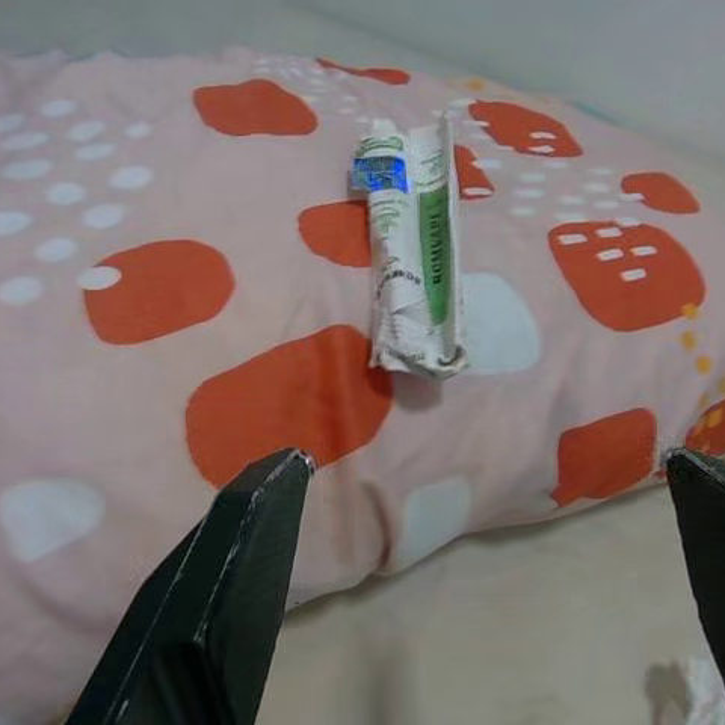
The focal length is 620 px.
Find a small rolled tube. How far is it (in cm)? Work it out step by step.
Pixel: (411, 252)
Edges: (372, 253), (456, 244)
Size in the image = √((456 − 372)² + (253 − 244)²) = 84 px
Actual size ≈ 3.4 cm
Depth = focal length × actual size ÷ size in the image = 620 × 3.4 ÷ 84 = 25.1 cm
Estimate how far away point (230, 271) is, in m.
0.230
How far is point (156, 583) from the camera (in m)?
0.074
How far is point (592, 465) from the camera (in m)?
0.280
